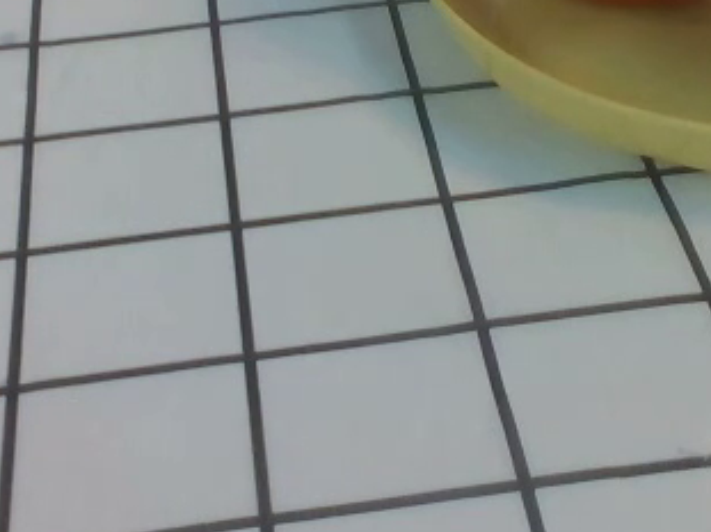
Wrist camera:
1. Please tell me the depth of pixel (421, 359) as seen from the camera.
About 28 cm
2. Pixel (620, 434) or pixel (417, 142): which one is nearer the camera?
Pixel (620, 434)
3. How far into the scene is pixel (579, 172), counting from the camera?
About 31 cm
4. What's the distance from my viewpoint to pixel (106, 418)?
About 27 cm
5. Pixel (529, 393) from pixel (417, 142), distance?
About 8 cm
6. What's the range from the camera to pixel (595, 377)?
About 27 cm
